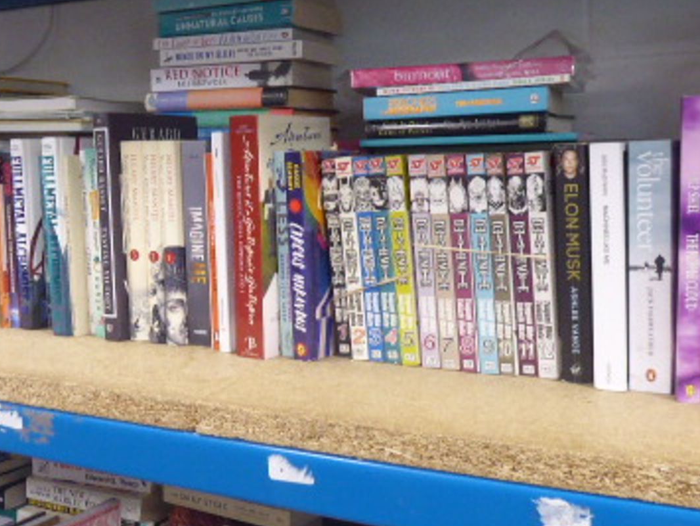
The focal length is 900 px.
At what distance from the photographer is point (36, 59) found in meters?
1.42

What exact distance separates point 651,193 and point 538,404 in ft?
0.56

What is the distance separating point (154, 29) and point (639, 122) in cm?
69

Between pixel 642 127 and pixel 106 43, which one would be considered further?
pixel 106 43

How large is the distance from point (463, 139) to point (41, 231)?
0.44m

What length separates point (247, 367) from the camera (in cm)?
77

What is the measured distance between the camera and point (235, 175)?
2.59 ft

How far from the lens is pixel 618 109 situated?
105cm

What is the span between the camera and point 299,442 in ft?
2.06

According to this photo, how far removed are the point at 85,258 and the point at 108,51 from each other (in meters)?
0.57

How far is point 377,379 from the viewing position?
28.6 inches

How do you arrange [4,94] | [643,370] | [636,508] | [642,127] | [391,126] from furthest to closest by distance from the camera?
1. [4,94]
2. [642,127]
3. [391,126]
4. [643,370]
5. [636,508]

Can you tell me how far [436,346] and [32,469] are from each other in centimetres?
71

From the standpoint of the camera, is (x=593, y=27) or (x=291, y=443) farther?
(x=593, y=27)

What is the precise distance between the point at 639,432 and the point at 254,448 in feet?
0.84

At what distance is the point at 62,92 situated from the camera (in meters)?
1.37

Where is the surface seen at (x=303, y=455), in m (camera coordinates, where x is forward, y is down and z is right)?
(0.63, 0.13, -0.03)

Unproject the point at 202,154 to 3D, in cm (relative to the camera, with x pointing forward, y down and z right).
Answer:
(81, -10, -14)

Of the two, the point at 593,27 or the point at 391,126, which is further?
the point at 593,27

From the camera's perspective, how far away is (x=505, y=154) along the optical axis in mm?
710

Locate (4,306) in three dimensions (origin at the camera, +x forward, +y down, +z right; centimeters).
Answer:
(95, 5, -38)

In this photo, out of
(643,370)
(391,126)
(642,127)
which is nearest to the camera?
(643,370)

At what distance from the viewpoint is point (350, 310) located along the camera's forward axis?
79cm
